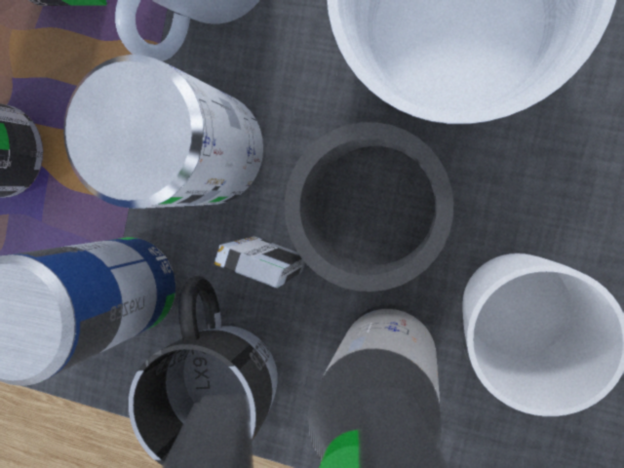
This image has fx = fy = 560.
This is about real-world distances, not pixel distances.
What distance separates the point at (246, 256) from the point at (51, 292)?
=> about 3.9 in
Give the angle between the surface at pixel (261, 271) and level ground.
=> about 0 degrees
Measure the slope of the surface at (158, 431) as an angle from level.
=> about 89 degrees
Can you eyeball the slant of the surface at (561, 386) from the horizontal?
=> about 88 degrees
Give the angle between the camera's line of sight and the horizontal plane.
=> about 78 degrees
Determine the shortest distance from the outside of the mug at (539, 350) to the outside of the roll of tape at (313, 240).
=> about 1.0 in
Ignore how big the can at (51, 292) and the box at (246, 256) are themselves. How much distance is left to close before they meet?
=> about 2.2 in
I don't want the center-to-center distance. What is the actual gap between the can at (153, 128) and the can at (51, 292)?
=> about 1.6 in
